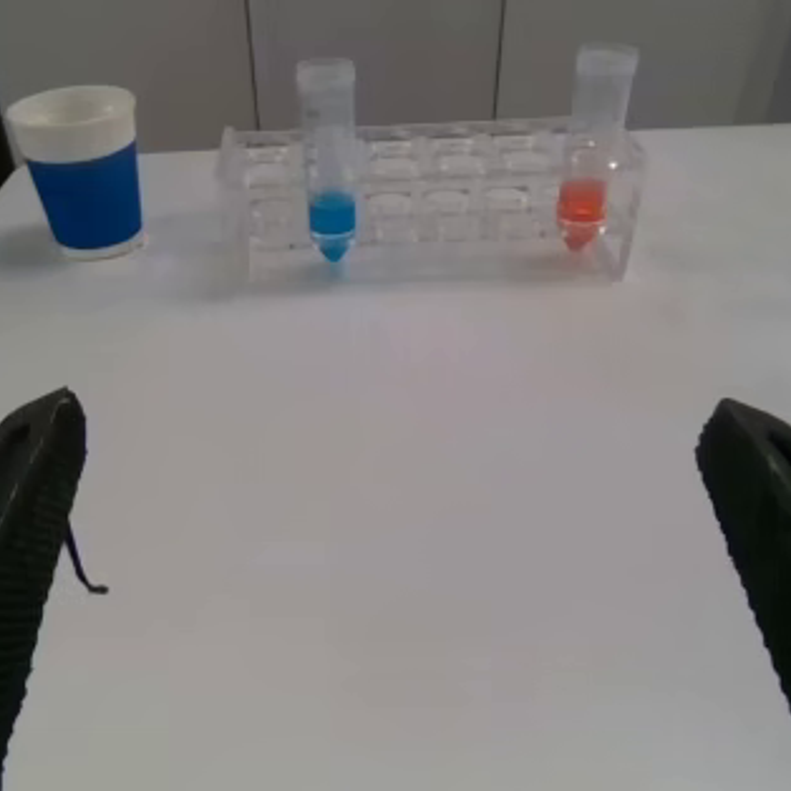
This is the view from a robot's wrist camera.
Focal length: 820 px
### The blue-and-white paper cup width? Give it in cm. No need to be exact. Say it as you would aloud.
Seven centimetres.

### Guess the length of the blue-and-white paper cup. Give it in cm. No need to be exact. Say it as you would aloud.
Eleven centimetres.

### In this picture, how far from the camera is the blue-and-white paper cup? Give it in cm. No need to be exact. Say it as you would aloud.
Fifty-one centimetres.

